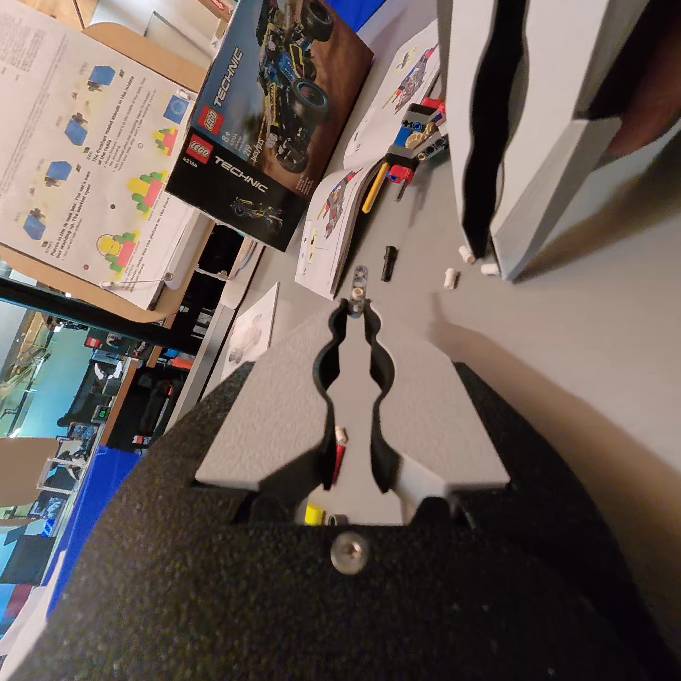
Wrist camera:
The small grey beam at x=359, y=285 is how far from the camera?
Answer: about 15.1 centimetres
Which sits in front relative to the camera, the printed sheet at x=71, y=135 or pixel x=365, y=107?
Answer: pixel x=365, y=107
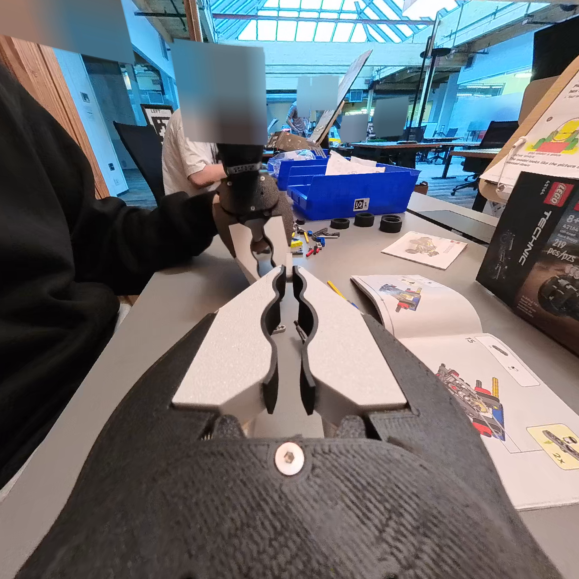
Pixel x=15, y=558 is how far from the camera?
Answer: about 12.3 centimetres
Which sits in front relative to the camera, pixel x=201, y=197 or the blue bin at x=351, y=191?
Answer: pixel x=201, y=197
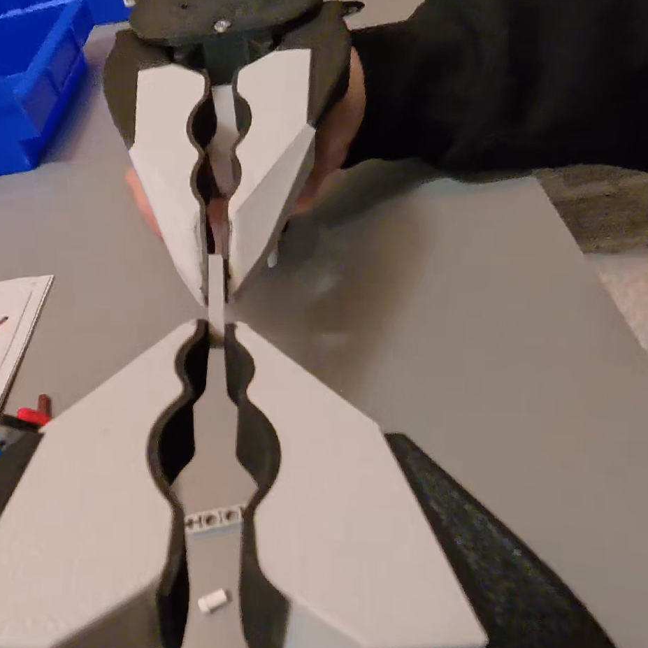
Pixel x=615, y=331 is how far from the camera?
Answer: about 25.9 centimetres
Which sits in front relative to the camera, pixel x=402, y=526 or the grey table at x=416, y=407?
Answer: pixel x=402, y=526
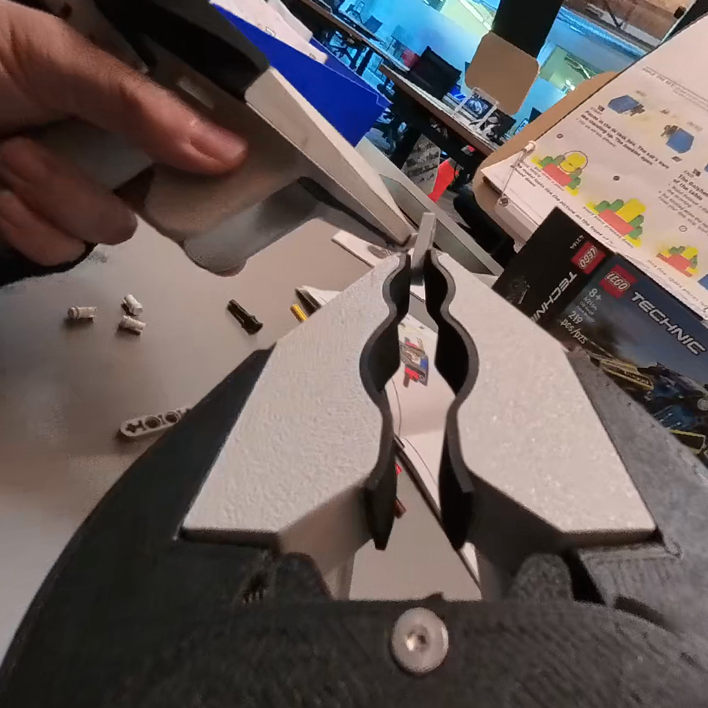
The grey beam at x=153, y=421 is how far from the camera?
Answer: about 21.0 centimetres
Which sits in front relative to the camera, the black pin at x=243, y=315 or pixel x=141, y=203?
Answer: pixel x=141, y=203
